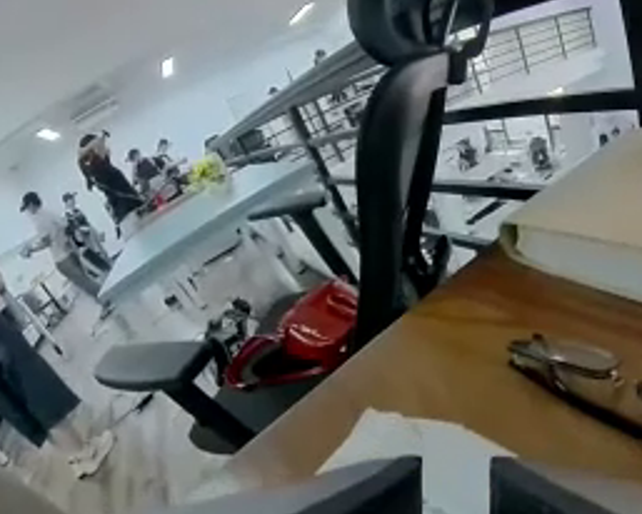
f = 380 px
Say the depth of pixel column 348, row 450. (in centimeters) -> Approx. 22.0 cm.
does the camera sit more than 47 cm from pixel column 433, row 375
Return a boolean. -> False
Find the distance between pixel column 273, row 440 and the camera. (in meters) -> Approx. 0.261 m.
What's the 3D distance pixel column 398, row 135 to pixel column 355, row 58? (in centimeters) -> Approx. 69.7 cm.
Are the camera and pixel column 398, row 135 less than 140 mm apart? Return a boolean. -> False
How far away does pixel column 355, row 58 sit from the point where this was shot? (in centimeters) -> Approx. 90.1 cm.
